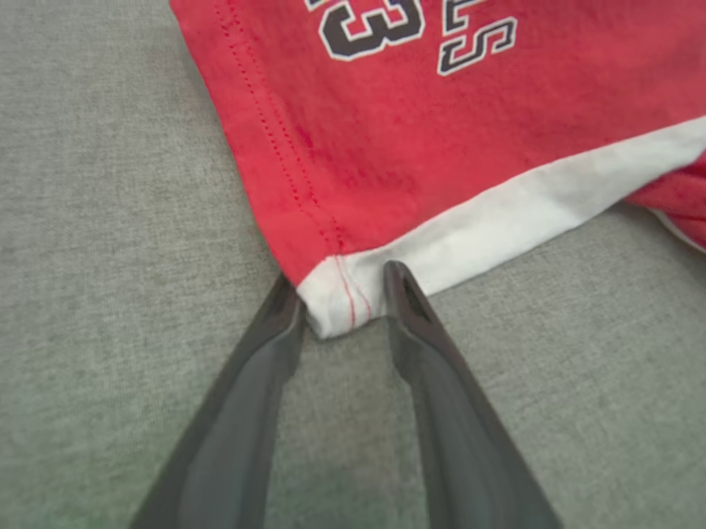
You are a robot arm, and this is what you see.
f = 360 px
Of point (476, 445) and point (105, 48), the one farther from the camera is point (105, 48).
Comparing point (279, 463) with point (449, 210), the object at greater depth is point (449, 210).
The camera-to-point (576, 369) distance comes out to 11 cm.
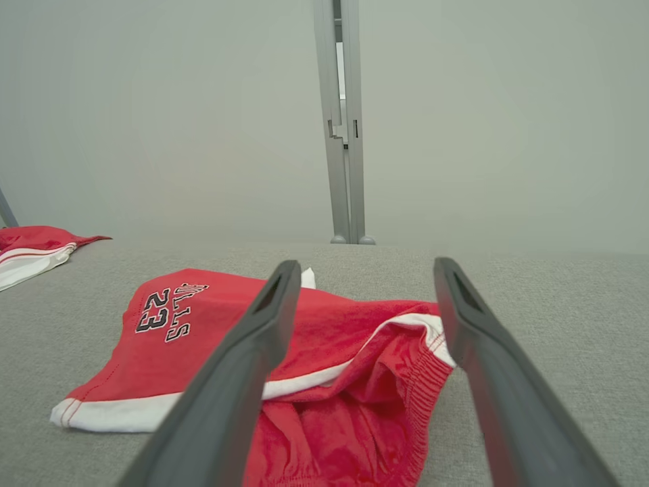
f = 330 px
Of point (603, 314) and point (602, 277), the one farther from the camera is point (602, 277).
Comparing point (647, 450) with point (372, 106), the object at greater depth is point (372, 106).
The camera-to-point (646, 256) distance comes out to 39 cm.
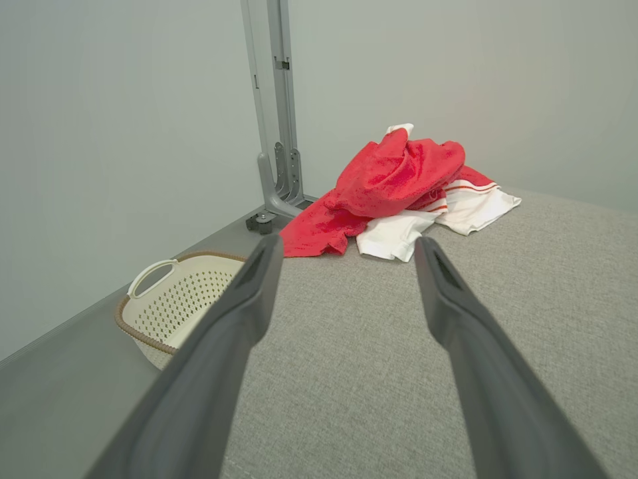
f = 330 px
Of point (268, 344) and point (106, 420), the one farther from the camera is point (106, 420).
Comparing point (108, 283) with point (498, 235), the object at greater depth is point (108, 283).
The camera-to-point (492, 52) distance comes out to 64 cm.
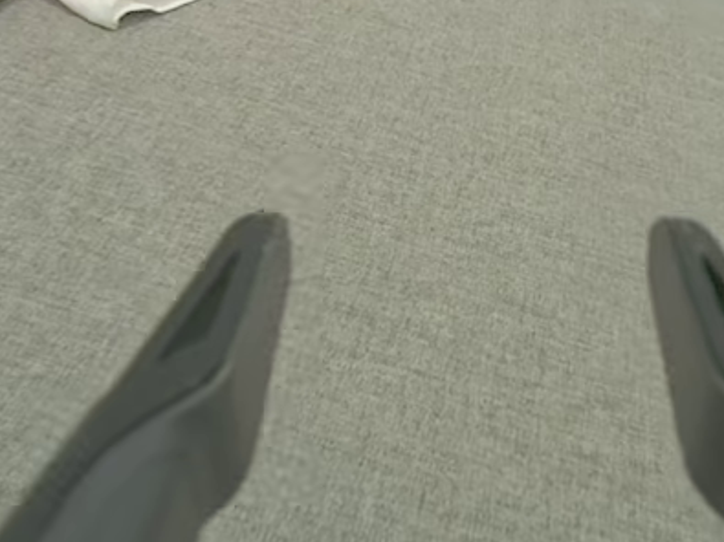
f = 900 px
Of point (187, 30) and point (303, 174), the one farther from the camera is point (187, 30).
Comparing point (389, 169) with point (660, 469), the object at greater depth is point (389, 169).
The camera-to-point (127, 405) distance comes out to 8 cm.
